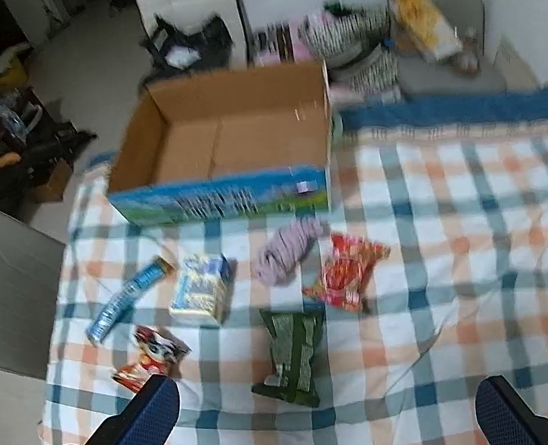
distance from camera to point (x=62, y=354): 54 centimetres
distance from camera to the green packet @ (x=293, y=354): 47 centimetres
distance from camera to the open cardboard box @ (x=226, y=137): 69 centimetres
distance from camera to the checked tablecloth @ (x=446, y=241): 51 centimetres
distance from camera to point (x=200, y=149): 69 centimetres
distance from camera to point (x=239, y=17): 122 centimetres
